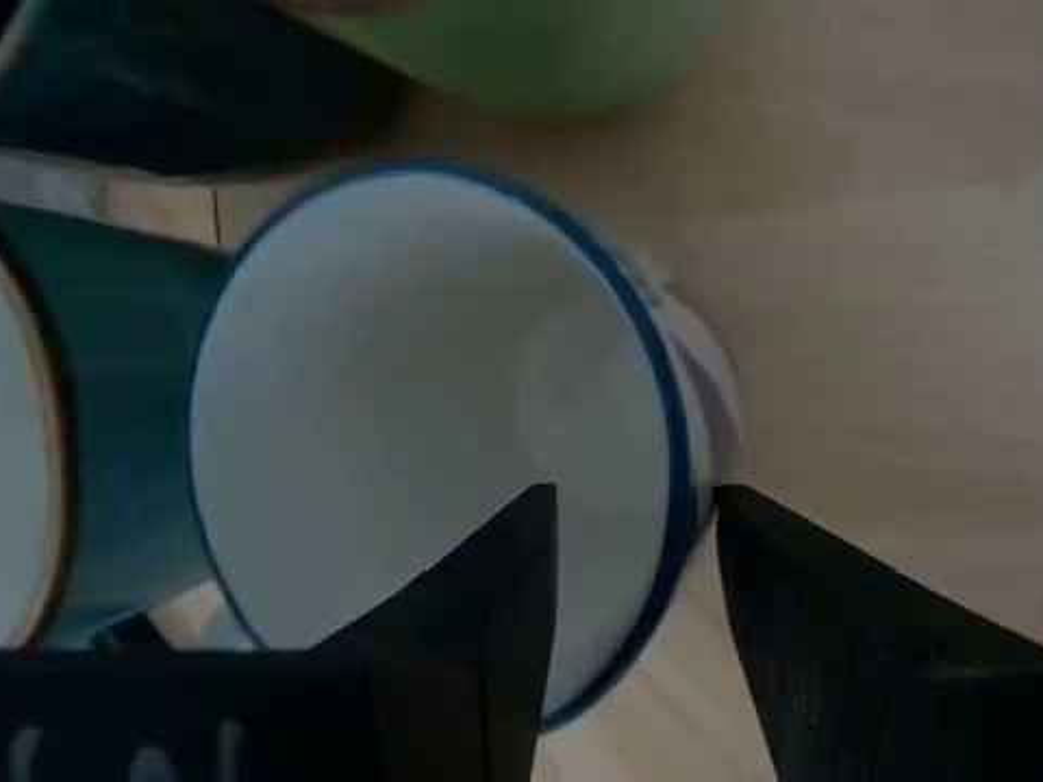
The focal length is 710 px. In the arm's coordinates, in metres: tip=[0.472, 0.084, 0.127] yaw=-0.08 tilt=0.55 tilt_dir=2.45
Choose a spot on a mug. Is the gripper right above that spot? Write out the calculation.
Mug: at (48, 305)
Going straight down, the gripper lands at: (768, 457)
Offset right in the image ~ -0.095 m
Offset up in the image ~ 0.035 m
Image right, in the arm's axes = (cos(yaw), sin(yaw)) = (cos(-0.08), sin(-0.08)) = (0.997, -0.080)
Image up, in the arm's axes = (-sin(yaw), cos(yaw)) = (0.080, 0.997)
Move = offset right * image right + offset up * image up = -0.095 * (0.997, -0.080) + 0.035 * (0.080, 0.997) = (-0.092, 0.042) m
Goal = tip + move = (0.472, 0.084) + (-0.092, 0.042) = (0.380, 0.126) m
Distance to move = sqrt((-0.092)**2 + 0.042**2) = 0.101 m
Lined up (within 0.02 m)? 0.101 >= 0.02, so no
